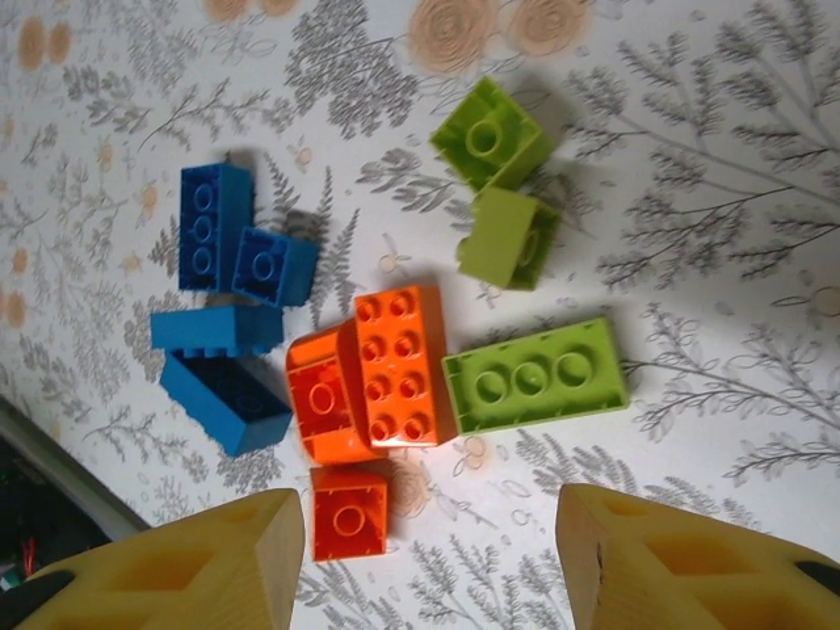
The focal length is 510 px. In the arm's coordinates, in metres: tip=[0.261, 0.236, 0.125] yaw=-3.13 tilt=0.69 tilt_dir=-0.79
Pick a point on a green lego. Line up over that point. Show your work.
Green lego: pixel (561, 373)
Where the gripper would land: (567, 423)
Error right in the image ≈ -0.002 m
Error up in the image ≈ 0.017 m
Image right, in the arm's axes = (cos(yaw), sin(yaw)) = (cos(-3.13), sin(-3.13)) = (-1.000, -0.012)
Image up, in the arm's axes = (-sin(yaw), cos(yaw)) = (0.012, -1.000)
Move = error right × image right + error up × image up = -0.002 × (-1.000, -0.012) + 0.017 × (0.012, -1.000) = (0.002, -0.017) m
Goal = tip + move = (0.261, 0.236) + (0.002, -0.017) = (0.263, 0.219) m
Length of the move = √(0.002² + (-0.017)²) = 0.017 m
Lined up to begin with (within 0.02 m)? 0.017 < 0.02, so yes
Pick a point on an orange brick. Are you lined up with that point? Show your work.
Orange brick: pixel (398, 322)
Where the gripper would land: (567, 423)
Error right in the image ≈ -0.064 m
Error up in the image ≈ 0.037 m
Image right, in the arm's axes = (cos(yaw), sin(yaw)) = (cos(-3.13), sin(-3.13)) = (-1.000, -0.012)
Image up, in the arm's axes = (-sin(yaw), cos(yaw)) = (0.012, -1.000)
Move = error right × image right + error up × image up = -0.064 × (-1.000, -0.012) + 0.037 × (0.012, -1.000) = (0.064, -0.036) m
Goal = tip + move = (0.261, 0.236) + (0.064, -0.036) = (0.325, 0.200) m
Length of the move = √(0.064² + (-0.036)²) = 0.073 m
Lined up (within 0.02 m)? 0.073 ≥ 0.02, so no
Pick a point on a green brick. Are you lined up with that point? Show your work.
Green brick: pixel (488, 138)
Where the gripper would land: (567, 423)
Error right in the image ≈ -0.024 m
Error up in the image ≈ 0.104 m
Image right, in the arm's axes = (cos(yaw), sin(yaw)) = (cos(-3.13), sin(-3.13)) = (-1.000, -0.012)
Image up, in the arm's axes = (-sin(yaw), cos(yaw)) = (0.012, -1.000)
Move = error right × image right + error up × image up = -0.024 × (-1.000, -0.012) + 0.104 × (0.012, -1.000) = (0.025, -0.104) m
Goal = tip + move = (0.261, 0.236) + (0.025, -0.104) = (0.286, 0.132) m
Length of the move = √(0.025² + (-0.104)²) = 0.107 m
Lined up (within 0.02 m)? 0.107 ≥ 0.02, so no
